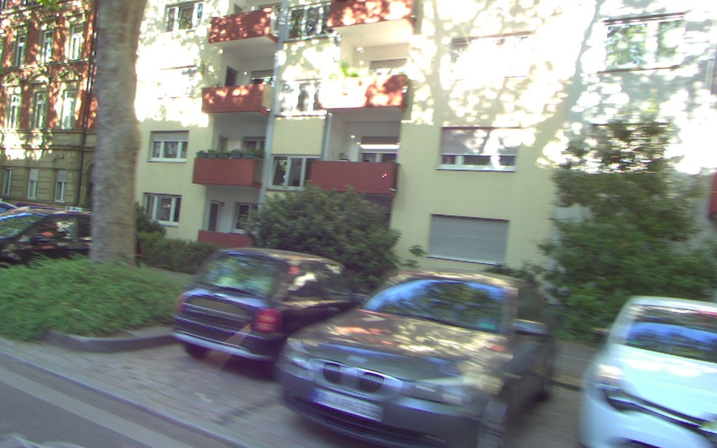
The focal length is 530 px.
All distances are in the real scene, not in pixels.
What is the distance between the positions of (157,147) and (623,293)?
64.3ft

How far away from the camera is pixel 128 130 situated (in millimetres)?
8357

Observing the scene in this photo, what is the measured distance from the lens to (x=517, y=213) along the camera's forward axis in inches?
634

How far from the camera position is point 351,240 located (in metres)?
14.7

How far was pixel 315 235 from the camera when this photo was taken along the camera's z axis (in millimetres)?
14617

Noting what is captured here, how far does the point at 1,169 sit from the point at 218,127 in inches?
611

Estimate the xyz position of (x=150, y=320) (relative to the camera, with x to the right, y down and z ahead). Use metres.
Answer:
(-2.97, 1.33, 7.22)

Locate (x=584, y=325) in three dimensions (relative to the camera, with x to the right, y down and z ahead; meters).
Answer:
(4.90, 2.16, 11.90)

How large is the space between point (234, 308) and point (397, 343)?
2.18 metres

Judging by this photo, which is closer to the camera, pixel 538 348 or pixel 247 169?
pixel 538 348

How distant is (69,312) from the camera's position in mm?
6340

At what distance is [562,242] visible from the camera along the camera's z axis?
41.6 ft

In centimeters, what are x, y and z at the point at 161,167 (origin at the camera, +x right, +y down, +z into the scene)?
(-872, -244, 2278)

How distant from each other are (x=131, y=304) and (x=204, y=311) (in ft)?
6.42

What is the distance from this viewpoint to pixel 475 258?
655 inches

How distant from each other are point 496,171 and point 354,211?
4.48m

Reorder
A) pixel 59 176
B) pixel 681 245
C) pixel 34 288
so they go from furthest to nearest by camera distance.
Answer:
pixel 59 176 > pixel 681 245 > pixel 34 288

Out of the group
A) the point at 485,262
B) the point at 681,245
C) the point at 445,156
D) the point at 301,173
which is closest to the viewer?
the point at 681,245

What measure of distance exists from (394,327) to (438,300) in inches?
71.0

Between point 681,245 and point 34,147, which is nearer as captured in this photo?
point 681,245

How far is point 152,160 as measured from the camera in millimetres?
23334

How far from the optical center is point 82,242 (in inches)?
402

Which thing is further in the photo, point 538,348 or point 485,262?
point 485,262
